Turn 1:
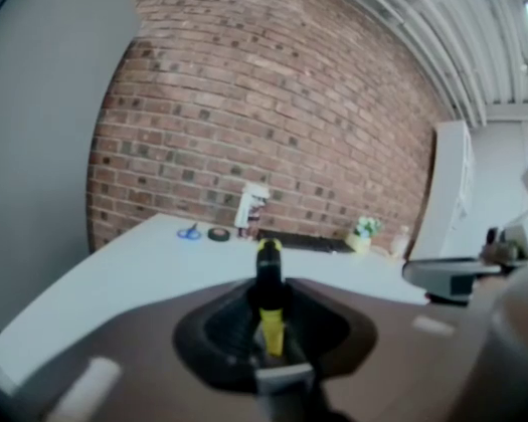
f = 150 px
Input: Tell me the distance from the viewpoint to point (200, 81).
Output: 42.9 centimeters
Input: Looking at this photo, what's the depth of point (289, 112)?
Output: 53.1 centimeters
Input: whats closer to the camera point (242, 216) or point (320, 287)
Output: point (320, 287)
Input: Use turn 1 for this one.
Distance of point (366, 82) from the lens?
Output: 56.2 centimeters
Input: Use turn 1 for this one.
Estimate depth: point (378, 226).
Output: 61.3 centimeters
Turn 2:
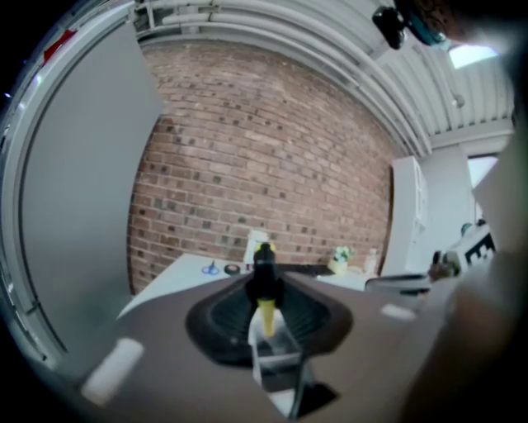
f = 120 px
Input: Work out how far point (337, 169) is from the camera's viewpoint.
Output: 78.4 centimeters
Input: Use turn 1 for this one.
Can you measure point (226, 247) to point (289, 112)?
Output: 54.9 centimeters
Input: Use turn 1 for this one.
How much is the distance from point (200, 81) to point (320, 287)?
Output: 68.3 centimeters
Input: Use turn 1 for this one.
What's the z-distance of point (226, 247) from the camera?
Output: 41.8 centimeters
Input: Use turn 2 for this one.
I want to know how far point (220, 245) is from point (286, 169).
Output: 54.6 centimeters
